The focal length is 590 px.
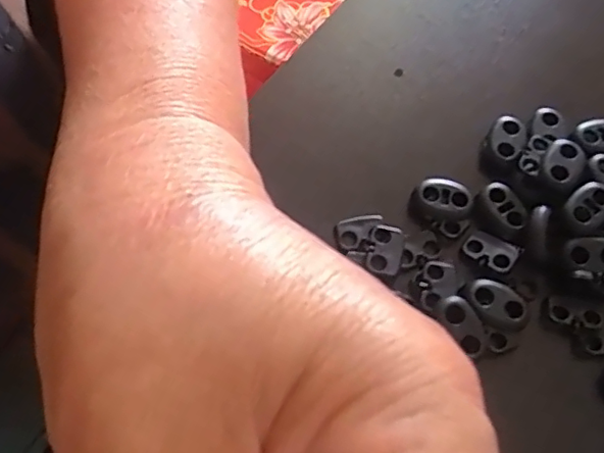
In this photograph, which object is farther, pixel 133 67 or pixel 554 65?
pixel 554 65

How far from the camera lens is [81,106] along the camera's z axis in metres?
0.129

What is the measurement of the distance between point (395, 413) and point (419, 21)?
0.208 m

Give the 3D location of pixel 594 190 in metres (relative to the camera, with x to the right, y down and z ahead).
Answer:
(0.101, -0.013, 0.203)

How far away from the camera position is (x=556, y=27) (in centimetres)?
24.8

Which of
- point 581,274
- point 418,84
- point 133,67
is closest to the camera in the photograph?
point 133,67

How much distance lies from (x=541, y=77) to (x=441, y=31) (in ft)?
0.149

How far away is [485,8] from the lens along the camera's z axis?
25.2 centimetres

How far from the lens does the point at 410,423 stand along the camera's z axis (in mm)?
78

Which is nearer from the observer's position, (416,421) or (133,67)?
(416,421)

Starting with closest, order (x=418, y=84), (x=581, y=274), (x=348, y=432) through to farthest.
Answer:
(x=348, y=432), (x=581, y=274), (x=418, y=84)

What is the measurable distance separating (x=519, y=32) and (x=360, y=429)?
0.219 m

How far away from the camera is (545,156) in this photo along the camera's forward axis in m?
0.208

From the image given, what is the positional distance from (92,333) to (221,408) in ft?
0.076

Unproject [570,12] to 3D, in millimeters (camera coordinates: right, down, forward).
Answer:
(115, -91, 250)

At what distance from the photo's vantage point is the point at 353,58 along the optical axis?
239mm

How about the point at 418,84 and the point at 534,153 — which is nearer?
the point at 534,153

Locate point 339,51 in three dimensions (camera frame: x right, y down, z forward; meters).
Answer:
(0.015, -0.072, 0.241)

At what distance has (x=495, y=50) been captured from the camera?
0.244 meters

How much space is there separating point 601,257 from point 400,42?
0.378 ft

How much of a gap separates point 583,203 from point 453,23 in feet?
0.319

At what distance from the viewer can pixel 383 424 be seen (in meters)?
0.078

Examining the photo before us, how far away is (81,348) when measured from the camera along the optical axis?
0.087 m
